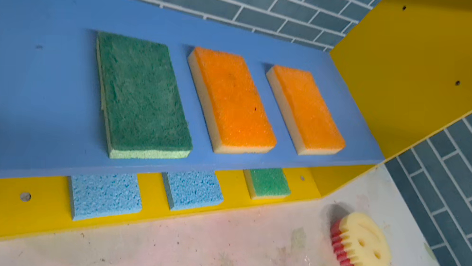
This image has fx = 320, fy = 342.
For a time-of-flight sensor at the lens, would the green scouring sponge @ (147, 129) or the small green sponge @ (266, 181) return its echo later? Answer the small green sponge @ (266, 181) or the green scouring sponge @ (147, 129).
the small green sponge

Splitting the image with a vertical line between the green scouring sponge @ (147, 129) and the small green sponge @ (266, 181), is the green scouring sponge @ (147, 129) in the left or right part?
left

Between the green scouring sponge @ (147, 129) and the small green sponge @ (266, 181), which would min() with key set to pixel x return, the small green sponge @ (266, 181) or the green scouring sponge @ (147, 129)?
the green scouring sponge

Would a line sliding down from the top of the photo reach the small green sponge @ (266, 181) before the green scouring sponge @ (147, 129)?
no

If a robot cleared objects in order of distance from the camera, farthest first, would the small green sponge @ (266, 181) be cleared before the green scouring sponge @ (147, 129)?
yes

